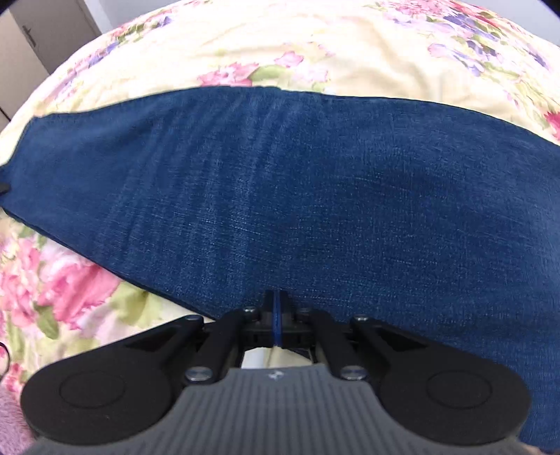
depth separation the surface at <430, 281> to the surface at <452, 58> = 81mm
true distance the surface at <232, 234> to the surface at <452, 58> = 317mm
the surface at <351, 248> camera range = 140mm
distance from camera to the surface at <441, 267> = 124mm
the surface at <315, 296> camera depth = 133mm
